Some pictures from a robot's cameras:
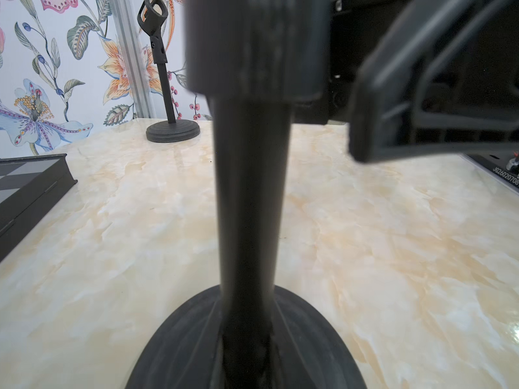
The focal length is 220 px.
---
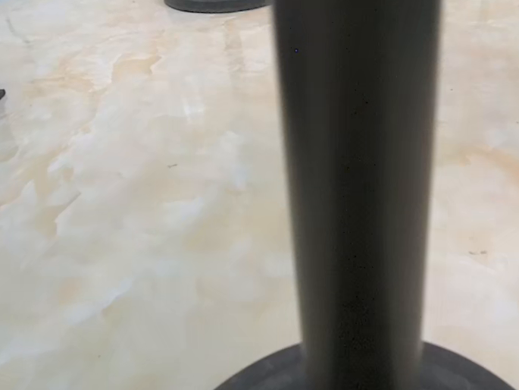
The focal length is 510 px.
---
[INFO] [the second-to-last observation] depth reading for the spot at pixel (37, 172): 22.4cm
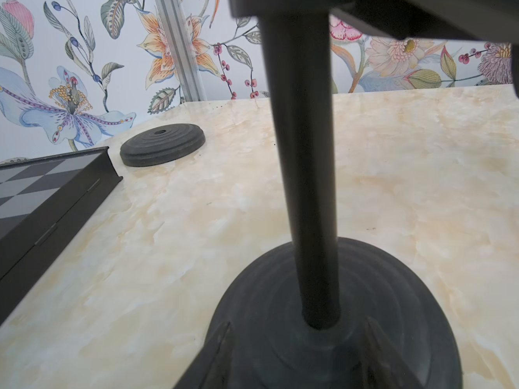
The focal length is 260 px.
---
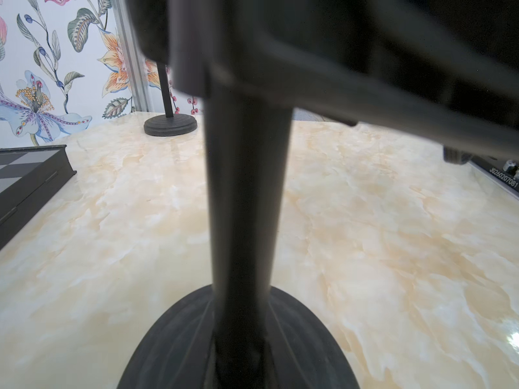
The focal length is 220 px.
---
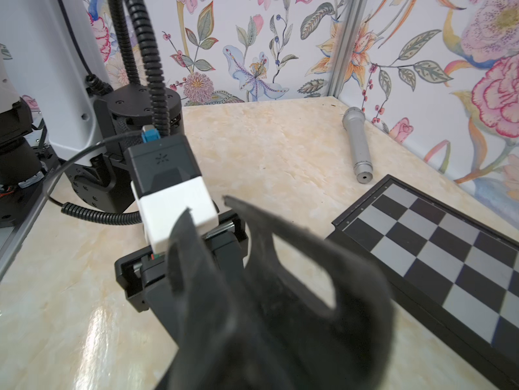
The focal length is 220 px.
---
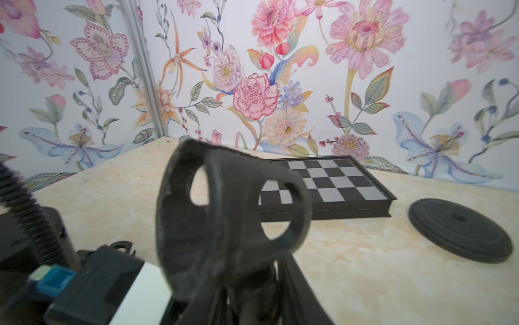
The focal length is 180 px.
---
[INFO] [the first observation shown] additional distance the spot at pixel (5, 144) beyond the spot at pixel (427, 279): 17.8cm
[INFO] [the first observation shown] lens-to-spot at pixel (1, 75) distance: 33.6cm
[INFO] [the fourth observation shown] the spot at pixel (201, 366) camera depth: 6.1cm
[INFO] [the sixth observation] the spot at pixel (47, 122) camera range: 47.9cm
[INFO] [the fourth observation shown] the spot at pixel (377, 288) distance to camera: 16.6cm
